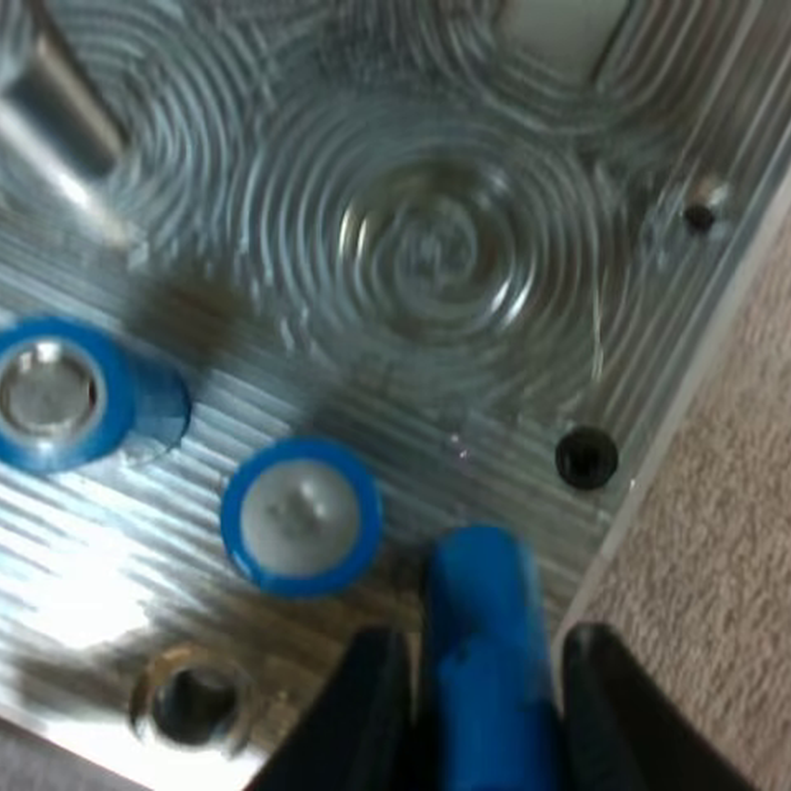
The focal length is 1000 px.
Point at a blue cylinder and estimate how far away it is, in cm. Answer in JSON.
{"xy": [58, 396], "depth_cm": 10.9}
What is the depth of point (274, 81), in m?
0.160
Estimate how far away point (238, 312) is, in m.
0.158
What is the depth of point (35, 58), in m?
0.116
